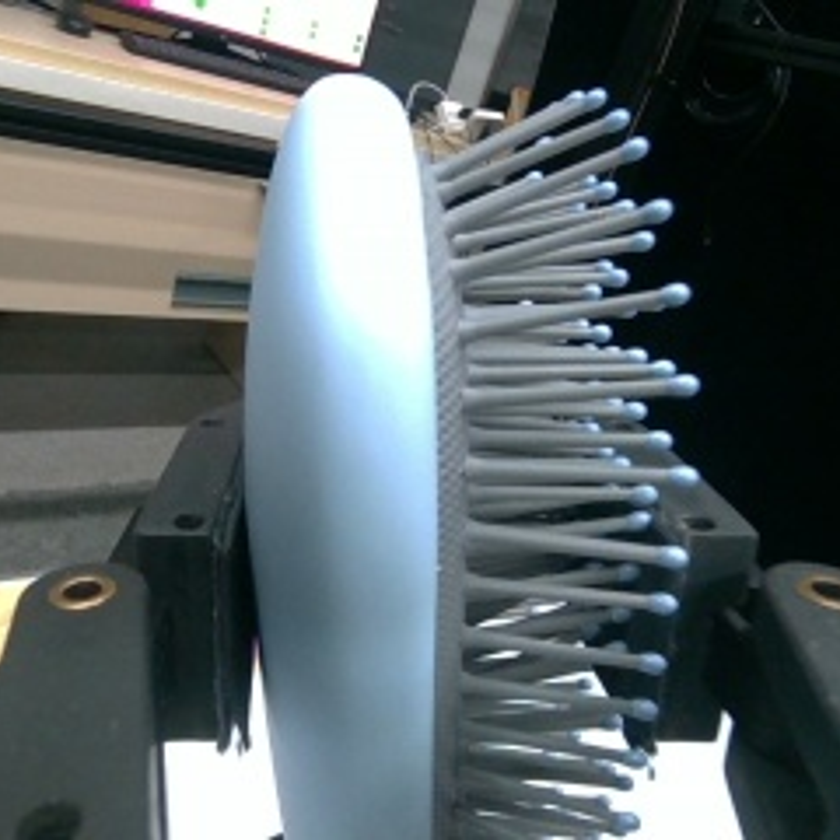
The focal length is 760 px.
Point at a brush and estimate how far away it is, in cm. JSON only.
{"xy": [439, 687], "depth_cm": 7.2}
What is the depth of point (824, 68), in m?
1.067
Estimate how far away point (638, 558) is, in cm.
7.9
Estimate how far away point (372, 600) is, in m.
0.070
